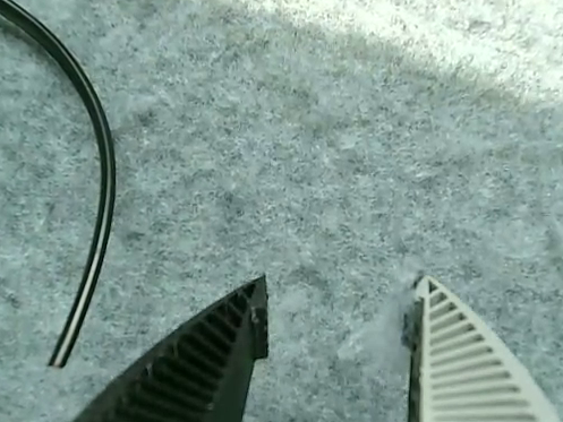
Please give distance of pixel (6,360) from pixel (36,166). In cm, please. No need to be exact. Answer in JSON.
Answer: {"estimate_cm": 6}
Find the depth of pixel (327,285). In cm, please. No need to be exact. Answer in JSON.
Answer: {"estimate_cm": 16}
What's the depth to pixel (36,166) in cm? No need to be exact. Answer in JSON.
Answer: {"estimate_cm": 16}
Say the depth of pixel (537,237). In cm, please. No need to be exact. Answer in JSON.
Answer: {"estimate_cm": 16}
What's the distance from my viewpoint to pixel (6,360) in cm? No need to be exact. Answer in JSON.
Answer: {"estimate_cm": 16}
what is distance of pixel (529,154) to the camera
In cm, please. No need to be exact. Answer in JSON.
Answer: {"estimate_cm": 16}
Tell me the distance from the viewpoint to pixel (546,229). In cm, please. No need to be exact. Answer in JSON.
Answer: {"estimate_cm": 16}
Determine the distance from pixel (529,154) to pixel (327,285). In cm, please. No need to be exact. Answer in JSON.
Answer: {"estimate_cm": 7}
